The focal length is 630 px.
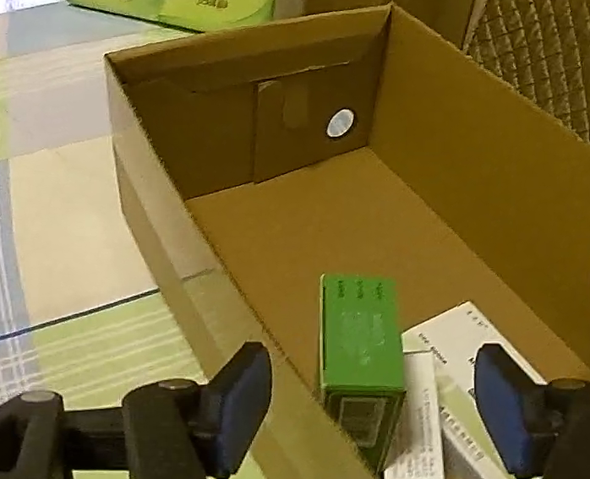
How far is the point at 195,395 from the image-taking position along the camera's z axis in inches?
4.05

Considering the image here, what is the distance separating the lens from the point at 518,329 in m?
0.389

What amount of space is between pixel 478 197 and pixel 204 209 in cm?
19.2

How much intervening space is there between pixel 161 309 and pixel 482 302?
20.7cm

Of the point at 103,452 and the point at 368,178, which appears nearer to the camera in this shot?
the point at 103,452

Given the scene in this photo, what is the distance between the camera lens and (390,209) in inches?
18.22

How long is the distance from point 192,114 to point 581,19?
59.6cm

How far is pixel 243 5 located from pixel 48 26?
0.223 metres

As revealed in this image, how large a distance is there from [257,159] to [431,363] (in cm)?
20.5

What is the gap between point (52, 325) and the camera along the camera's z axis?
36.5cm

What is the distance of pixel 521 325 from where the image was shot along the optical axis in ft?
1.281

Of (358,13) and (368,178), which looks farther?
(368,178)

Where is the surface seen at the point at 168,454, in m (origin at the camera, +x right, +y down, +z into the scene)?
(-0.018, 0.029, 0.082)

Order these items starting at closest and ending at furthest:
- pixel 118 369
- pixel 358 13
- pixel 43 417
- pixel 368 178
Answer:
pixel 43 417 → pixel 118 369 → pixel 358 13 → pixel 368 178

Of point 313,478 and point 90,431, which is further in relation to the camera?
point 313,478

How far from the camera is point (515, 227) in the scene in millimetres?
389

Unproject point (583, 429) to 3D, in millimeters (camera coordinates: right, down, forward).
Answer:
(40, 28, 80)

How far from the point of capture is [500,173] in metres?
0.385

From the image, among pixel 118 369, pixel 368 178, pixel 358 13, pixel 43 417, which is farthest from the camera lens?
pixel 368 178

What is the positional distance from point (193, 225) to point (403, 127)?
10.13 inches

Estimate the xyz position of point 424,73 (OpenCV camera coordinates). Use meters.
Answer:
(0.088, -0.115, 0.419)

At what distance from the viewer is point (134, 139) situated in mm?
317

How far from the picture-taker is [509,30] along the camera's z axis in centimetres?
84.9
